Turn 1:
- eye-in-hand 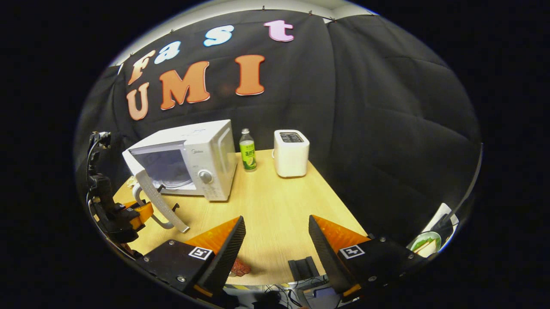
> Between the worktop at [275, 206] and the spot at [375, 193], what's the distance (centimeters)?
58.1cm
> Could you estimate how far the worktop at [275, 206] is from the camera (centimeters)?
41.1cm
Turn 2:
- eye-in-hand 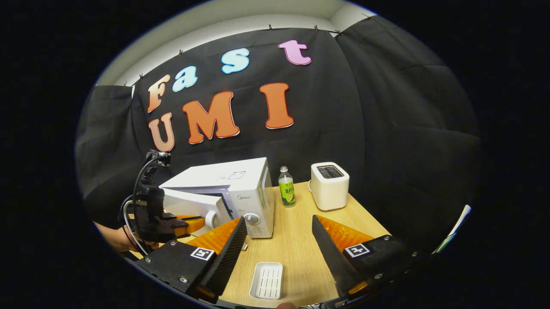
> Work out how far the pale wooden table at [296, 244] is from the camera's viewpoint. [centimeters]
34.3cm
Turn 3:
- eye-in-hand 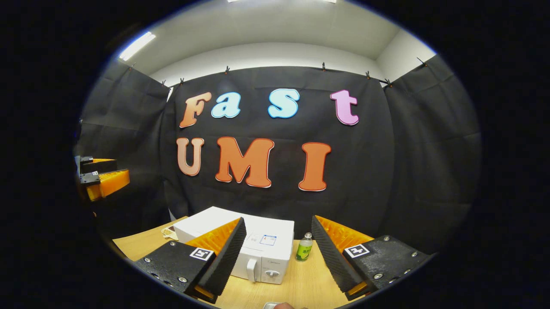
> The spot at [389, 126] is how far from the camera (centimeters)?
71.0cm
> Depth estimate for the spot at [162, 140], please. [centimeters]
80.1cm
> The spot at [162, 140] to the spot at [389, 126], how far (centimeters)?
172.3cm
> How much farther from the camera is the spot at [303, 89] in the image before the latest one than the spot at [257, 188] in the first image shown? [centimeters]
21.1cm
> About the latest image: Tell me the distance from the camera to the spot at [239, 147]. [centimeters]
79.7cm
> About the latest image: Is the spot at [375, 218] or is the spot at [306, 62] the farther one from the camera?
the spot at [306, 62]
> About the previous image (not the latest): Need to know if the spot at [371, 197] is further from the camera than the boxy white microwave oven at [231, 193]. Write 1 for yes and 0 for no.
1
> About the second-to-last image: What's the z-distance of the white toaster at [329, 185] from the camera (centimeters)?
45.4cm
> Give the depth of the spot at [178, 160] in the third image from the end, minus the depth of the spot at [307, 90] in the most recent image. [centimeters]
-17.9cm
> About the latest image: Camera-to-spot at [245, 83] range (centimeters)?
82.3cm
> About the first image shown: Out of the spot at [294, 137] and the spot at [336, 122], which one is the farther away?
the spot at [336, 122]
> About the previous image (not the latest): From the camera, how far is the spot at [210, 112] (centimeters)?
72.3cm
